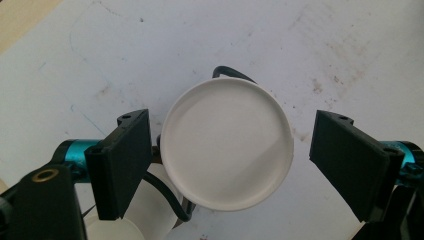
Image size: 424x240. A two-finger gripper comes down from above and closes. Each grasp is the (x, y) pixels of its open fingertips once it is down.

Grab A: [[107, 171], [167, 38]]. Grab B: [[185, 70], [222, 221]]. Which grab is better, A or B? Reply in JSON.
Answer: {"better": "B", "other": "misses"}

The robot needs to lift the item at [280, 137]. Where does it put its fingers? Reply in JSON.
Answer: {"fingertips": [[189, 208], [249, 77]]}

